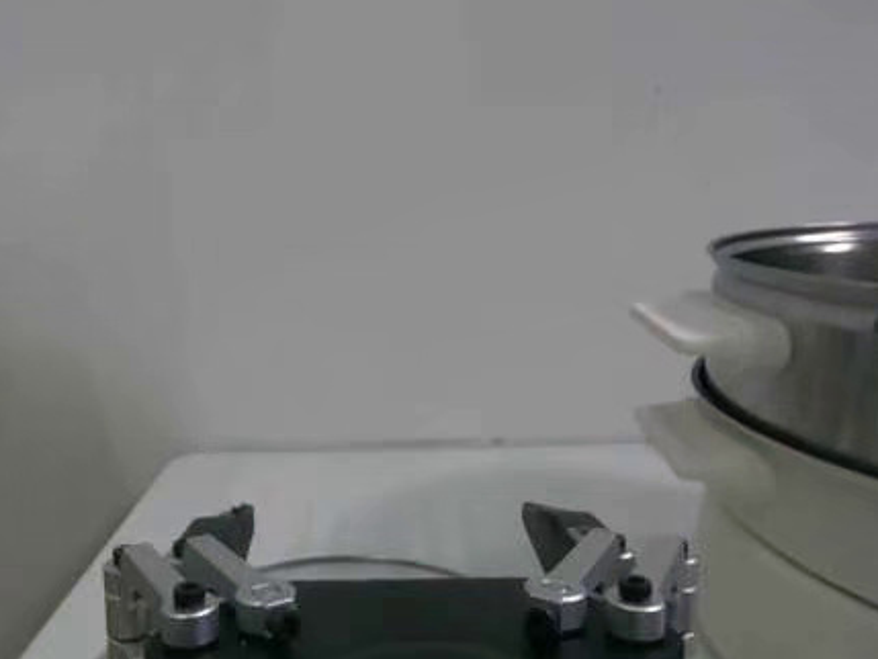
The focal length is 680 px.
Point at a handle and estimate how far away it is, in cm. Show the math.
Pixel: (703, 324)
Opposite edges: (633, 307), (788, 344)
Apparent size = sqrt((788 - 633)**2 + (344 - 307)**2) = 159 px
Real size ~ 7.8 cm
Depth = focal length * real size / apparent size = 680 * 7.8 / 159 = 33.4 cm
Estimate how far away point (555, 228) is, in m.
0.612
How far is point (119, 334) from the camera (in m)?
0.672
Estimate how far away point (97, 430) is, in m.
0.704
